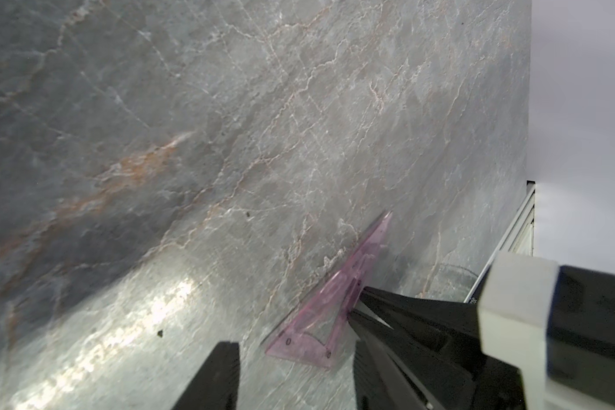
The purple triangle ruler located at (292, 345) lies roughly 3.6 inches from the fingertips.
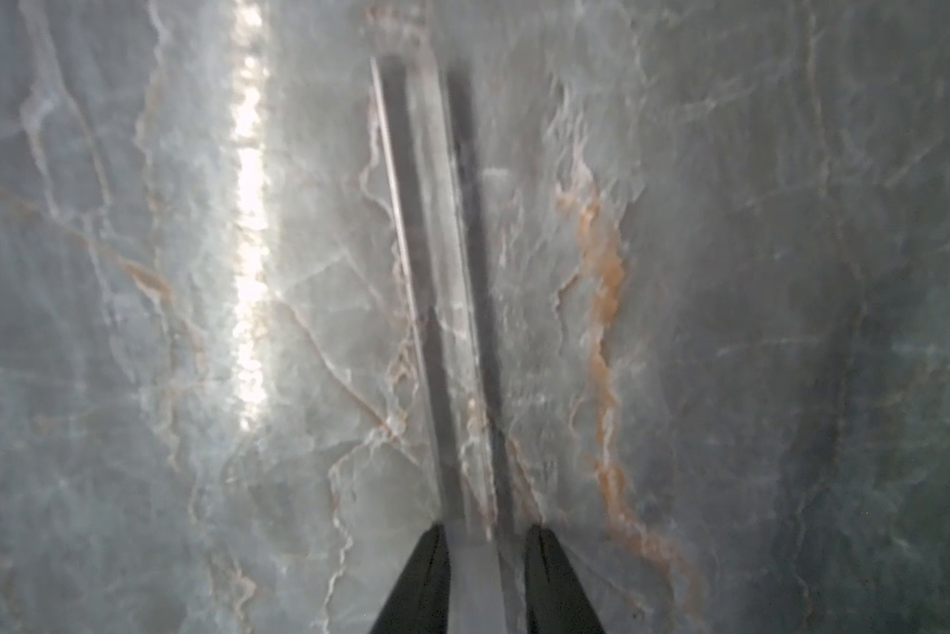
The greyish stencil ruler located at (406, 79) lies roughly 3.7 inches from the fingertips.
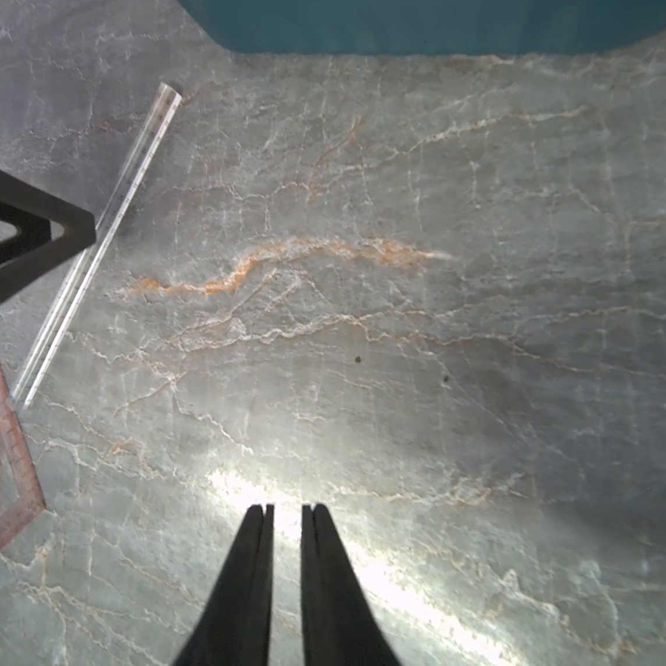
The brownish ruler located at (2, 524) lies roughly 9.7 inches from the fingertips.
